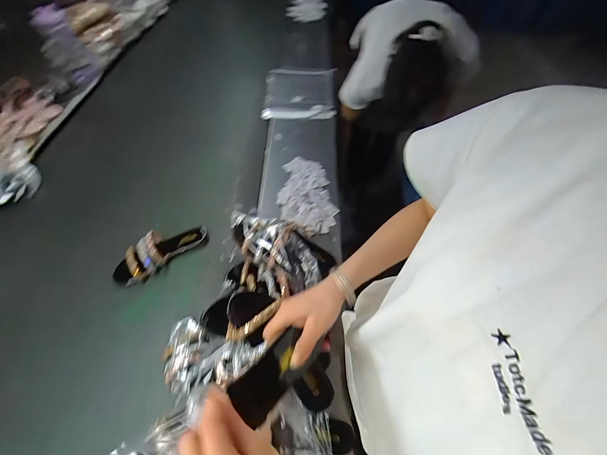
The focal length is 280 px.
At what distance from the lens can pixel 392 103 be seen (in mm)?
1011

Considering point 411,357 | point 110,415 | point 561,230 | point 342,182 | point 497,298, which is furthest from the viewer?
point 342,182

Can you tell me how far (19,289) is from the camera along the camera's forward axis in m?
0.664

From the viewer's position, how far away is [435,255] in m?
0.273

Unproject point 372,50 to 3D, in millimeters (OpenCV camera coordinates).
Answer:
(260, -670, 1075)

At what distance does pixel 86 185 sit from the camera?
3.548ft

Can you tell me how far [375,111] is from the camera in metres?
1.079

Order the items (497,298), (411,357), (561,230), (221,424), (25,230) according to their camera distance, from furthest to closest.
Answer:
1. (25,230)
2. (411,357)
3. (221,424)
4. (497,298)
5. (561,230)

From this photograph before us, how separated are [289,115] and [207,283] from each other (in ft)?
2.288

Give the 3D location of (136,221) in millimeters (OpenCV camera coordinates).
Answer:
(-696, -24, 1185)

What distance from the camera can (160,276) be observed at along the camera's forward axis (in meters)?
0.763

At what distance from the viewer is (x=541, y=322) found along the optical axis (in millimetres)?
185

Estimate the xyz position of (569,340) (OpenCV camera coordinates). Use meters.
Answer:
(0.161, 0.068, 0.172)

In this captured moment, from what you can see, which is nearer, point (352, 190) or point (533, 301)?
point (533, 301)

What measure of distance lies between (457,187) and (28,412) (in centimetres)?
92.4

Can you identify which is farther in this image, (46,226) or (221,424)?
(46,226)

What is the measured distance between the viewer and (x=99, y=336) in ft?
2.339

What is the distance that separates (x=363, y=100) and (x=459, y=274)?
38.36 inches

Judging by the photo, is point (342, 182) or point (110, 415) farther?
point (342, 182)

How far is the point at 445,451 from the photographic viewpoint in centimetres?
25.1

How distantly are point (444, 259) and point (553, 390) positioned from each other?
11.3 centimetres

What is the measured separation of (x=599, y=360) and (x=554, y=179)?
111 mm

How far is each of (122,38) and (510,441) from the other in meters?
2.131
